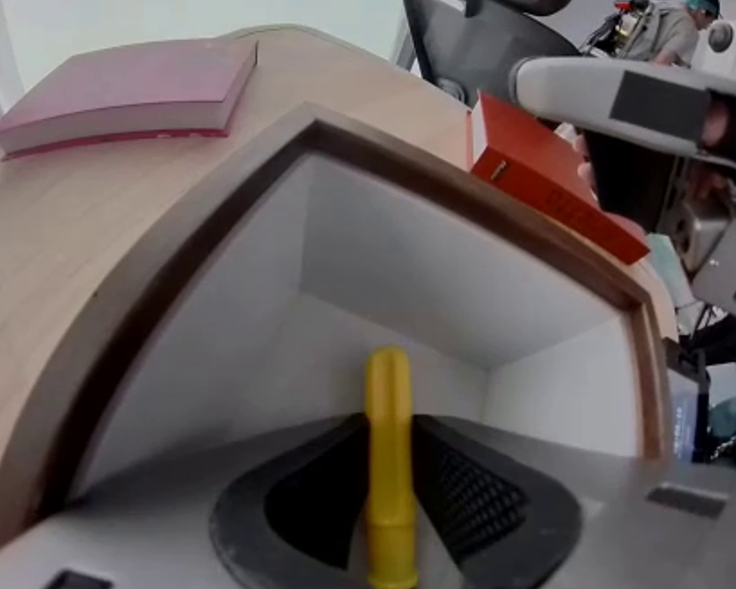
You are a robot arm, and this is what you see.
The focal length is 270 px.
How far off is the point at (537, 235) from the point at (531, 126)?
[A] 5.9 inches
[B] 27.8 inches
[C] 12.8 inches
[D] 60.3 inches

[C] 12.8 inches

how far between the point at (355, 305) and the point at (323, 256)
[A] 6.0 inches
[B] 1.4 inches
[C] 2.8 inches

[B] 1.4 inches

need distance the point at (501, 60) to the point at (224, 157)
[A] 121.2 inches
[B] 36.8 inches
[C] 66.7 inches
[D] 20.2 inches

[D] 20.2 inches

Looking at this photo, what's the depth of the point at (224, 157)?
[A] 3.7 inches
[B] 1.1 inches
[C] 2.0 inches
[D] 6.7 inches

[D] 6.7 inches

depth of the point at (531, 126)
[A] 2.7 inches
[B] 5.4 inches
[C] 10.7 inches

[C] 10.7 inches

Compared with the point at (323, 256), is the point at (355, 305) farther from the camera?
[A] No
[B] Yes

[B] Yes

